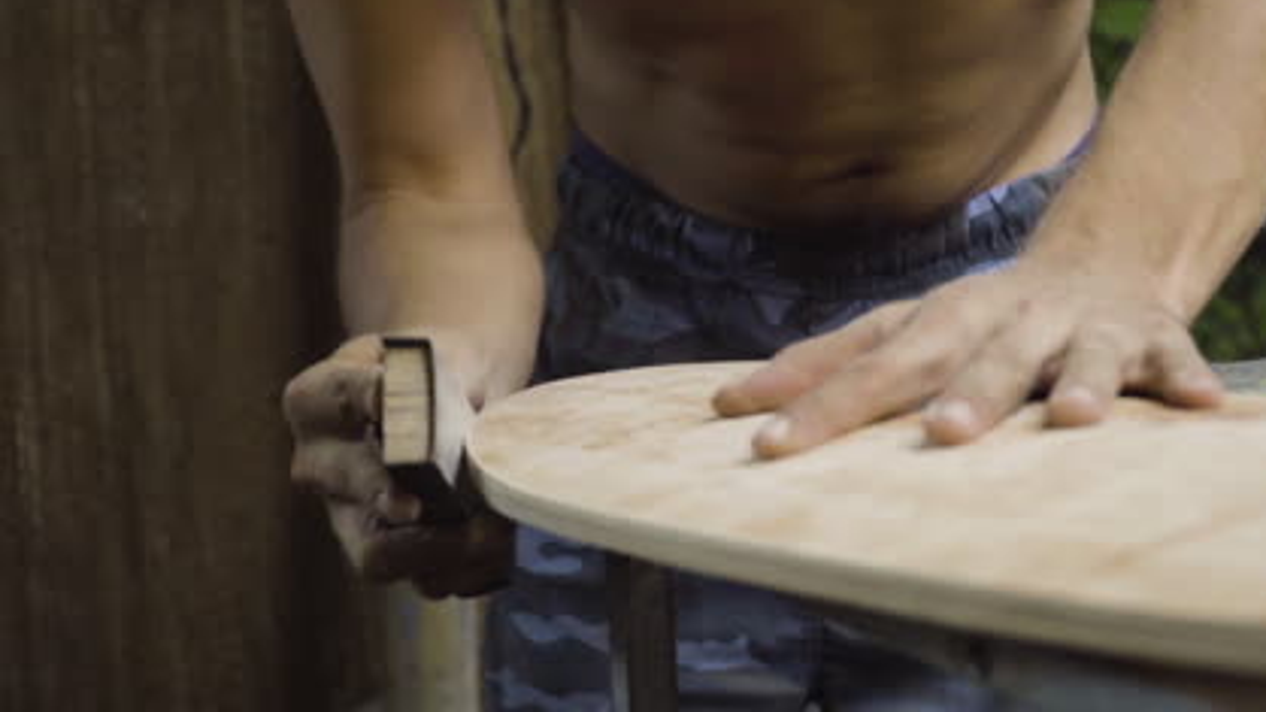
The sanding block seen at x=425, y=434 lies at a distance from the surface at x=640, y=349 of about 0.46m.
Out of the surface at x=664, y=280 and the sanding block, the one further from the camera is the surface at x=664, y=280.
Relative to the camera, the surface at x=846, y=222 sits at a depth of 1.52m.
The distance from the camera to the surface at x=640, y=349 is 1.54m.
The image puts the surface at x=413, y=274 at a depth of 1.48m.
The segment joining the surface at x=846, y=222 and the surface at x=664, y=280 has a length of 0.11m.
